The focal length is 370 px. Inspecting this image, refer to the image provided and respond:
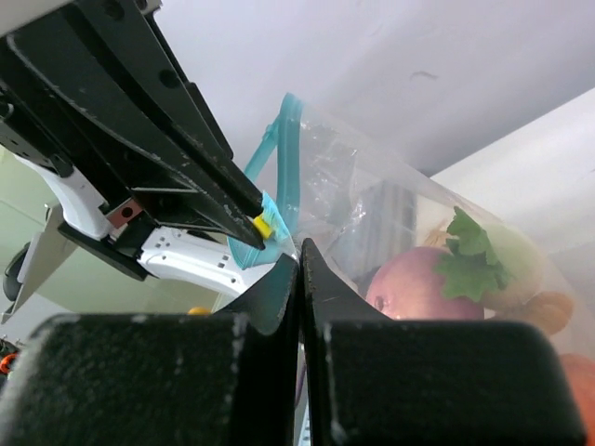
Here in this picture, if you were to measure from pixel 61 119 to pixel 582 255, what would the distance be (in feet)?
1.293

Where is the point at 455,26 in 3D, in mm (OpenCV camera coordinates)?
(191, -248, 450)

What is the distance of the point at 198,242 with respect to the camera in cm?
46.8

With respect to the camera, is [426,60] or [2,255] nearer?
[426,60]

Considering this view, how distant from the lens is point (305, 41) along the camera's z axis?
0.509 meters

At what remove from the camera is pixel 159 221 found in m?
0.203

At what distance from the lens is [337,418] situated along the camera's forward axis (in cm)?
3.8

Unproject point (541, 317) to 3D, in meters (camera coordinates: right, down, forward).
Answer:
(0.193, 0.074, 0.290)

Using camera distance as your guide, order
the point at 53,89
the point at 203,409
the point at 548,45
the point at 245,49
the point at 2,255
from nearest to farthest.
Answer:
the point at 203,409
the point at 53,89
the point at 548,45
the point at 245,49
the point at 2,255

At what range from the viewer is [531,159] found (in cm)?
42.7

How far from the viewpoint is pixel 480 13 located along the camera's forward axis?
433mm

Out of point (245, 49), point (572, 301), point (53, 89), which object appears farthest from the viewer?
point (245, 49)

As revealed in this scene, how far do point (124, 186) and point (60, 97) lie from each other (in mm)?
58

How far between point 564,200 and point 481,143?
0.711 ft

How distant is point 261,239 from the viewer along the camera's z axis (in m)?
0.161

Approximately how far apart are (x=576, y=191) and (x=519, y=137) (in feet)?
0.450

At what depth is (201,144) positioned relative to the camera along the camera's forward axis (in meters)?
0.165

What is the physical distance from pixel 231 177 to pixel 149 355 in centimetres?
13.0

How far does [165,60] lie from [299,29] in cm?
38.9

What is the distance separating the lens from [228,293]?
43.5cm

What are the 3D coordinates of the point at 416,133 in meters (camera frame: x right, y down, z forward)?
(0.179, -0.144, 0.568)

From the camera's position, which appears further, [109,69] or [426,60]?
[426,60]
